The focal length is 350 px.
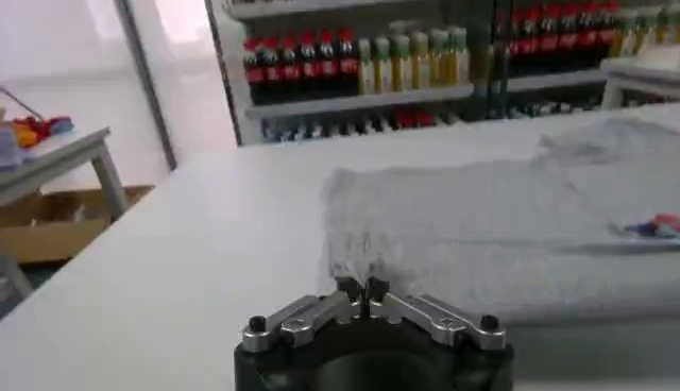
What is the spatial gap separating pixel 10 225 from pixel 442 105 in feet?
7.845

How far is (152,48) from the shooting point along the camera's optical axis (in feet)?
6.125

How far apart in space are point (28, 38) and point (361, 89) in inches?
72.54

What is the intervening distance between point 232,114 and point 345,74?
45.5 centimetres

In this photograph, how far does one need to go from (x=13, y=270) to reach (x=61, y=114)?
1.124m

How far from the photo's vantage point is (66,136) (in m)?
0.983

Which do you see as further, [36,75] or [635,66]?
[36,75]

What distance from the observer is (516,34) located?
1.304 metres

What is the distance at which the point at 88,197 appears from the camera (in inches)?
84.07

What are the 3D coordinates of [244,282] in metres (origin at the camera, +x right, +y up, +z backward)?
(-0.084, -0.072, -0.306)

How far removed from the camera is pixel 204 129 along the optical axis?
205.8cm

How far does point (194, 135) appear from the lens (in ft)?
6.817

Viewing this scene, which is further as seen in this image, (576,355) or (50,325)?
(50,325)

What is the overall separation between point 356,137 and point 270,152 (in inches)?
6.33

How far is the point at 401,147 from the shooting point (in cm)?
59.0

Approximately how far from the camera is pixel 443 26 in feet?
5.255

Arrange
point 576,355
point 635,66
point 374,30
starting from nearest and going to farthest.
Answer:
point 576,355
point 635,66
point 374,30

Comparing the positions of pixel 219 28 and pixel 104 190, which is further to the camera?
pixel 219 28

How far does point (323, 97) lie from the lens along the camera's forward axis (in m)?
1.367

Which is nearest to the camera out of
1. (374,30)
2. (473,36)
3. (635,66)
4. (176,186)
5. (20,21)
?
(176,186)

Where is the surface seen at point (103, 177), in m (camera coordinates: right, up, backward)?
(-0.727, 0.067, -1.066)

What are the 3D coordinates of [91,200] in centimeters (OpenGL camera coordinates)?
(-153.0, -0.3, -213.6)

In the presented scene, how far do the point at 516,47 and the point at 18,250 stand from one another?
255.0cm
